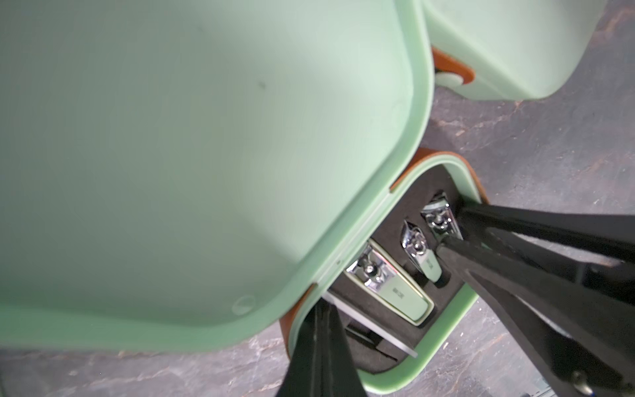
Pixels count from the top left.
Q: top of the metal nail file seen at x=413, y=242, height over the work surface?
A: 0.6 inches
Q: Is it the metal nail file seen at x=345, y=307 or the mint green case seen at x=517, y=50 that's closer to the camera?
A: the mint green case
